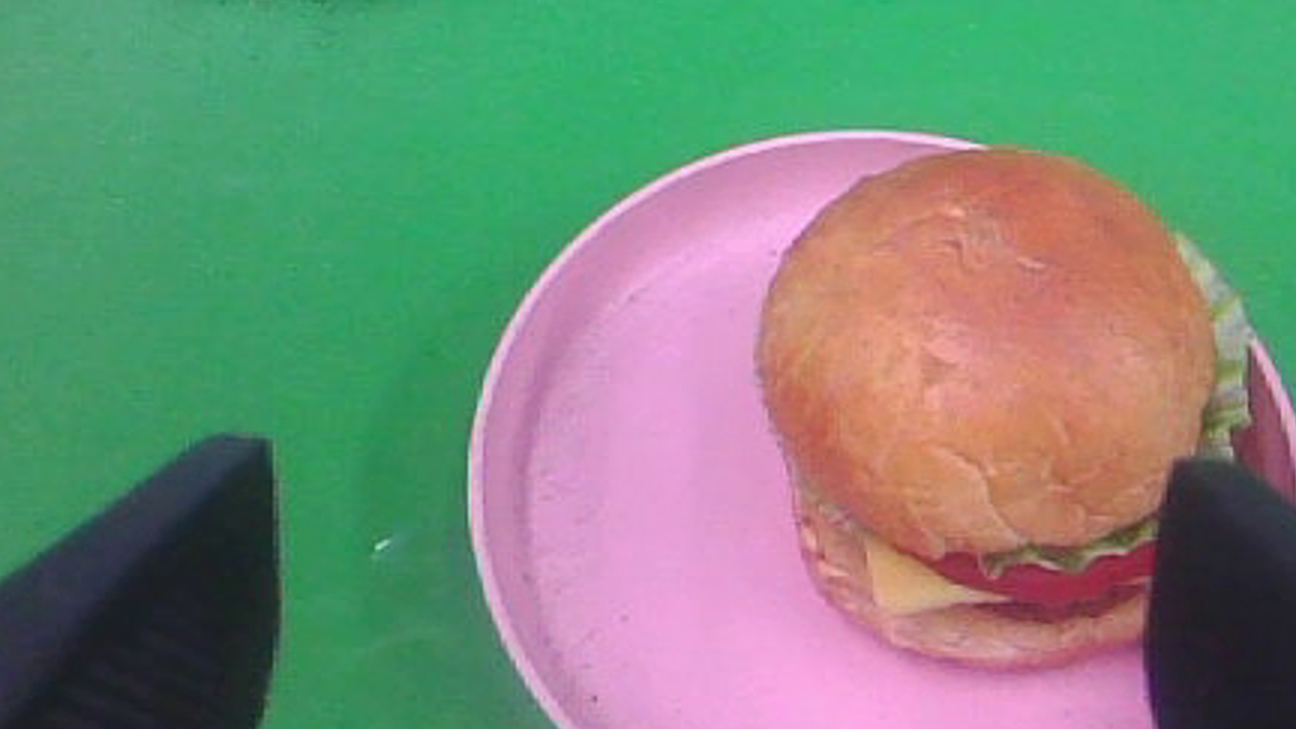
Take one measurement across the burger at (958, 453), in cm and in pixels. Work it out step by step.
True size ≈ 11.8 cm
Endpoints: (870, 628), (1100, 173)
Size in the image = sqrt((1100 - 870)^2 + (628 - 173)^2) = 510 px
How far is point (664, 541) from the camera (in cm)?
38.5
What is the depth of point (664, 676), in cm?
36.2
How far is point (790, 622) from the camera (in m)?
0.37
